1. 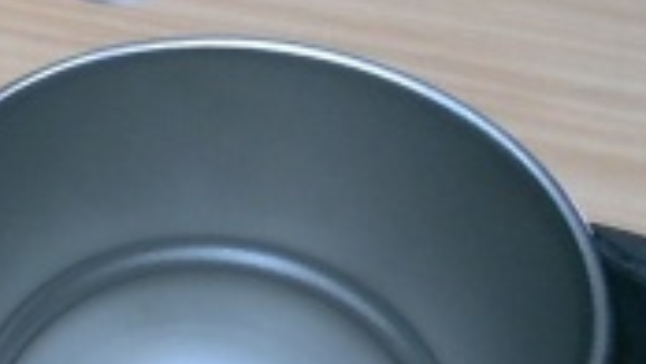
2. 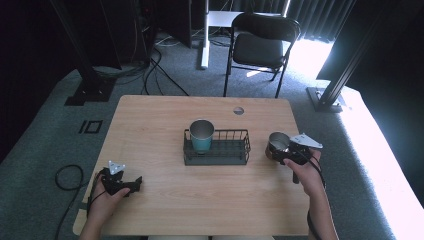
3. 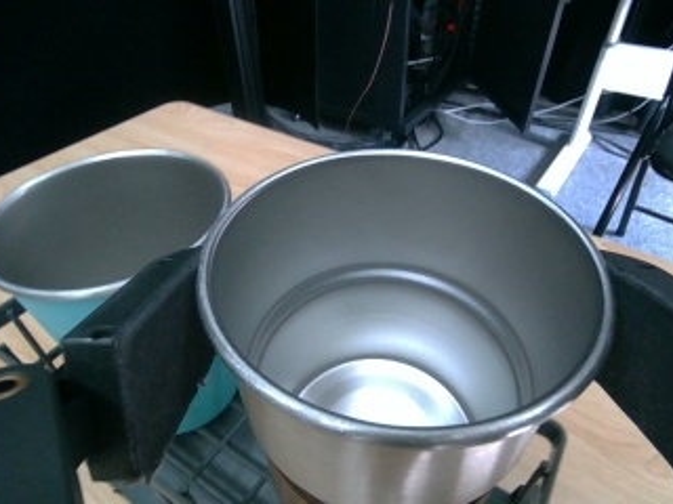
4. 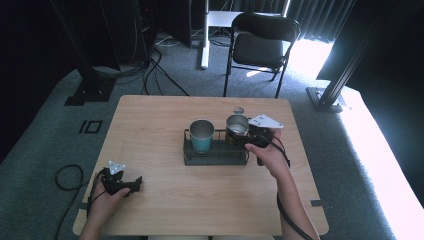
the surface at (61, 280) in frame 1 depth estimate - 115 millimetres.
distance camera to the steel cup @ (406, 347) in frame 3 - 136 millimetres.
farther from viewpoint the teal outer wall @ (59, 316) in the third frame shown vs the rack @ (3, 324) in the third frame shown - The rack.
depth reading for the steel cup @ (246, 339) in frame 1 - 135 millimetres.
